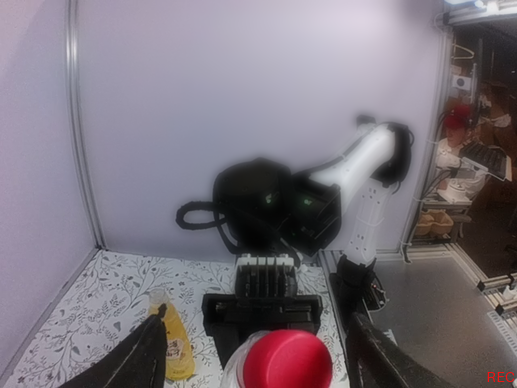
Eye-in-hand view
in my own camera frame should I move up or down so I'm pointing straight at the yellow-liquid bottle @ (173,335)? Down.
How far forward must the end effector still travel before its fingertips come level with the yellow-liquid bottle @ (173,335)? ~7.2 in.
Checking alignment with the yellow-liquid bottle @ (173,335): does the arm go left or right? Left.
